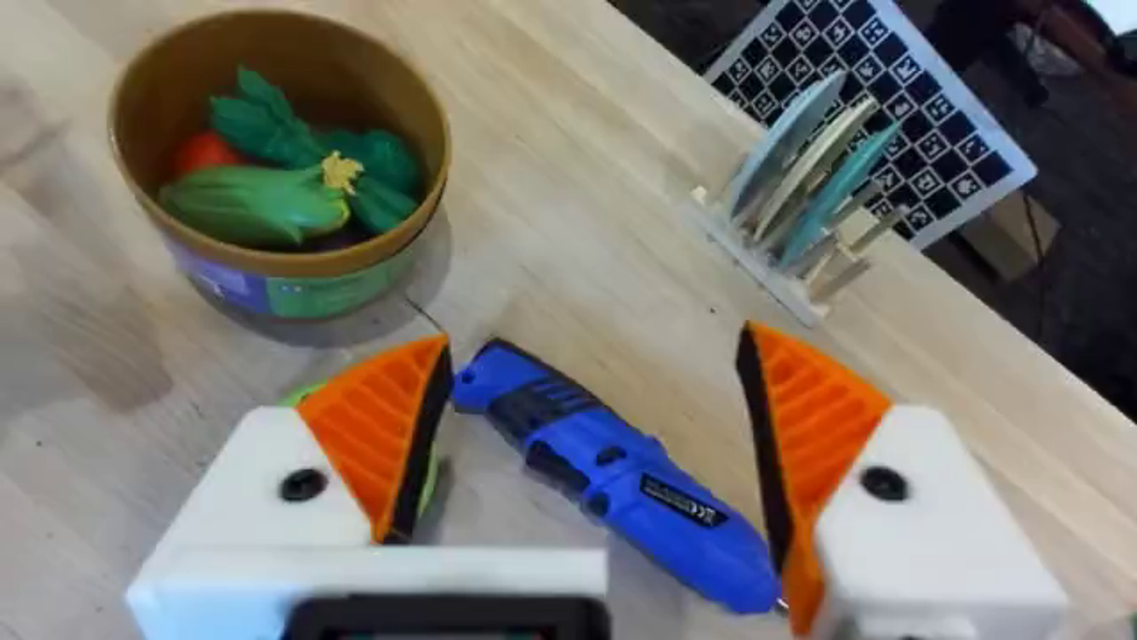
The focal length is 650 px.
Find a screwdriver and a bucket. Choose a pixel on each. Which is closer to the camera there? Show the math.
Screwdriver: at (613, 473), depth ≈ 33.1 cm
Bucket: at (285, 267), depth ≈ 26.9 cm
Compare the depths: 26.9 < 33.1
Answer: bucket
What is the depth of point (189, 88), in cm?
30.4
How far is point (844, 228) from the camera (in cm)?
52.0
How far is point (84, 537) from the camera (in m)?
0.285
